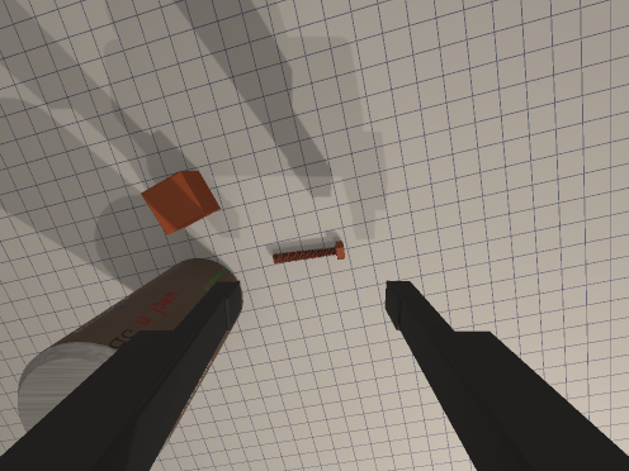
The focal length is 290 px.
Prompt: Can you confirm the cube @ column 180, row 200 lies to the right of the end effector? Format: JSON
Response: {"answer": false}

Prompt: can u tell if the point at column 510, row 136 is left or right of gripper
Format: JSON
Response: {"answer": "right"}

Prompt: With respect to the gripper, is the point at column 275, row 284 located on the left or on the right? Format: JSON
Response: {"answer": "left"}

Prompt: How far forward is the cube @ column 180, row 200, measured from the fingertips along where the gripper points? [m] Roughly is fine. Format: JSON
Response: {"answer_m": 0.04}

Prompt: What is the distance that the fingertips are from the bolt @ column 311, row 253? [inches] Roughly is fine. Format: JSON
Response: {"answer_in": 2}

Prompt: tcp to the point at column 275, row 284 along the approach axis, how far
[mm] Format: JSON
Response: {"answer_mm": 67}

